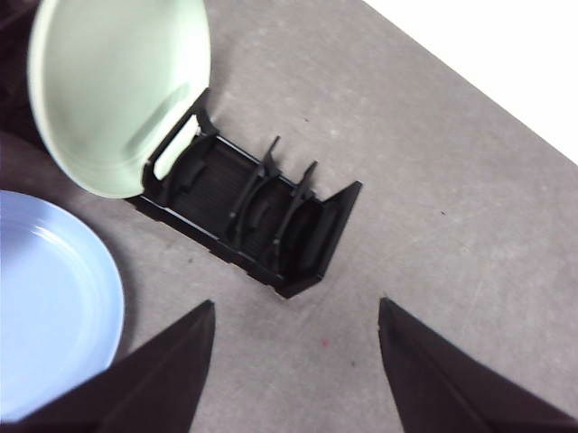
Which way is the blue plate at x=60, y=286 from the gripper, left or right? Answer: left
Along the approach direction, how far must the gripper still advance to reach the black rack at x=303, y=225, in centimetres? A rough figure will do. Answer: 30cm
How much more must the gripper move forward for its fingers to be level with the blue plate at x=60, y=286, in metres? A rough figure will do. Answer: 0.18m
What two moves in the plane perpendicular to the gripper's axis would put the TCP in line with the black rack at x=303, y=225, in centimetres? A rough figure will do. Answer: right 1cm, then down 10cm
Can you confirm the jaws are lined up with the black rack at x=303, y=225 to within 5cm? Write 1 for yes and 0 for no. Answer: 0
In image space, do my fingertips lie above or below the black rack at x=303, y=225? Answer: below
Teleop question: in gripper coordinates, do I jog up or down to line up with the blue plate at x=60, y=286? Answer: down
